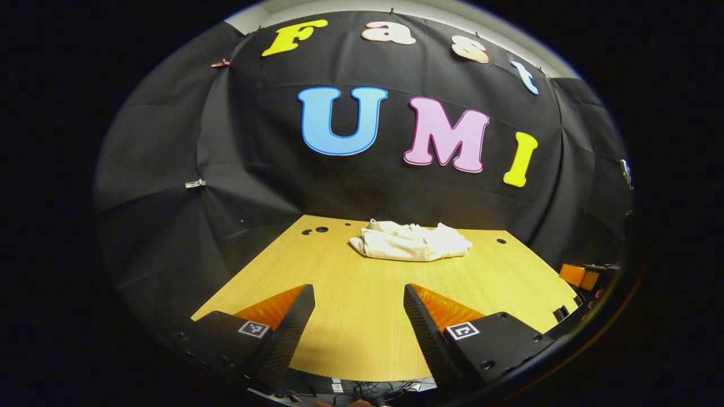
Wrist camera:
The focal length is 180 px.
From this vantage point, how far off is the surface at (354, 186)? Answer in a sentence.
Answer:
The z-distance from the camera to the surface at (354, 186) is 647 mm.
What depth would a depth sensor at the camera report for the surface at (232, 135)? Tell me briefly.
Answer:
The surface at (232, 135) sits 576 mm from the camera.
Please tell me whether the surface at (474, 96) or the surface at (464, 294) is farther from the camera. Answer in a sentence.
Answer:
Between the surface at (464, 294) and the surface at (474, 96), the one that lies farther from the camera is the surface at (474, 96).
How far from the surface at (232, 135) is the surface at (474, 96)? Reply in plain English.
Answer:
Straight-line distance, the surface at (474, 96) to the surface at (232, 135): 969 mm.
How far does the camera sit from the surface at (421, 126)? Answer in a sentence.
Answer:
The estimated depth of the surface at (421, 126) from the camera is 510 mm.
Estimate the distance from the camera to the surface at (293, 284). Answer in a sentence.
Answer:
The camera sees the surface at (293, 284) at a depth of 415 mm.
